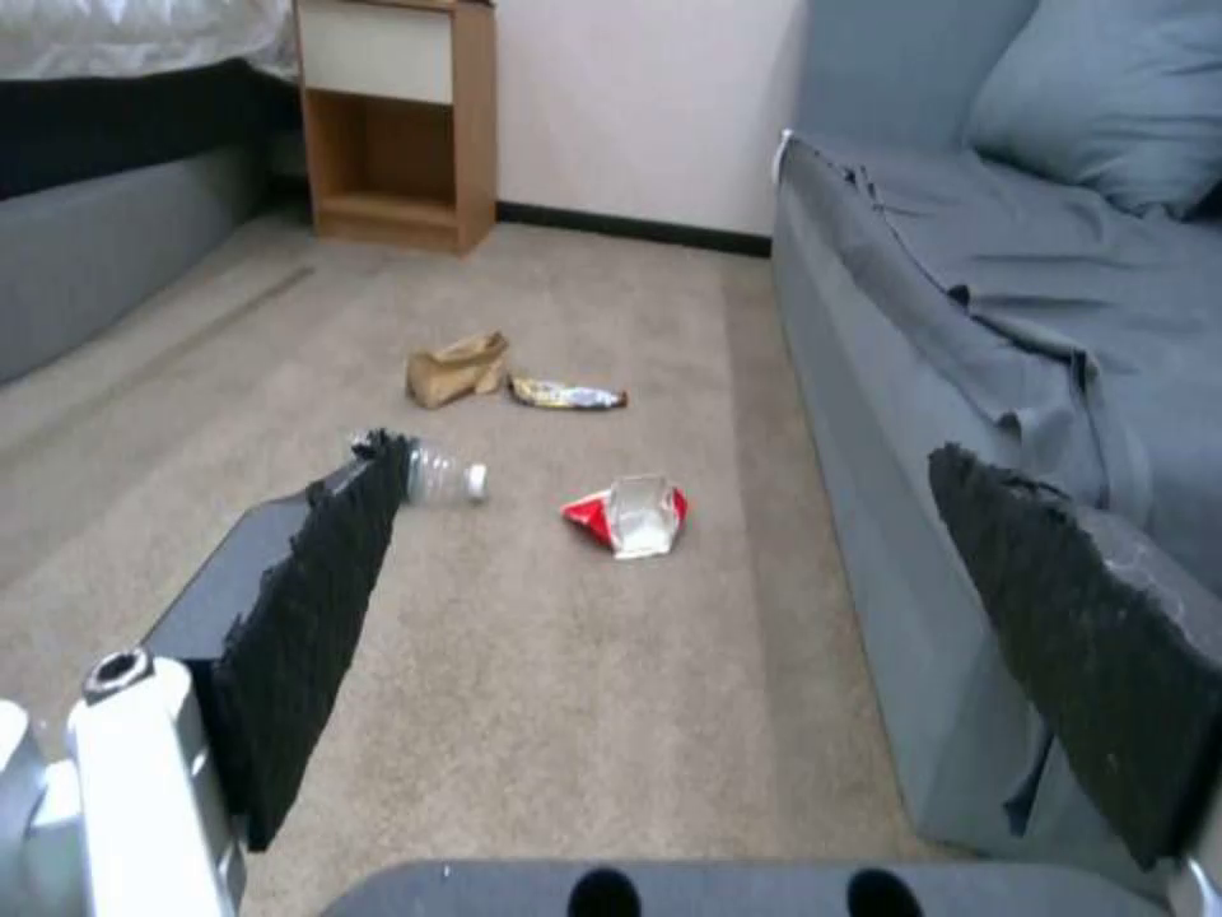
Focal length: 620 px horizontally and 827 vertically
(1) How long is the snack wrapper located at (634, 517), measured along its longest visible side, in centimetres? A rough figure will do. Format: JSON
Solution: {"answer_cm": 14}
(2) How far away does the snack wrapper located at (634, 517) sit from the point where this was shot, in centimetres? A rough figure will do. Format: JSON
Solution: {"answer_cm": 77}
